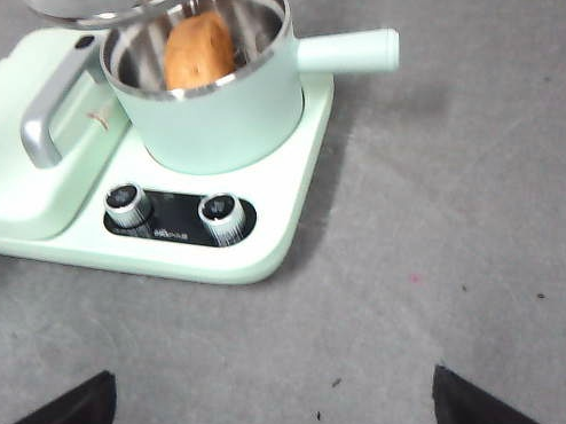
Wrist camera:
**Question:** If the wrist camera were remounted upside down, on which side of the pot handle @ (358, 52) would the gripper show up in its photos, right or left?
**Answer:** right

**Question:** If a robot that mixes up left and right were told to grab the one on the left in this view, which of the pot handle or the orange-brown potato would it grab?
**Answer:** the pot handle

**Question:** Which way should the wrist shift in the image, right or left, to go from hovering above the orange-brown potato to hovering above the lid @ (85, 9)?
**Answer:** left

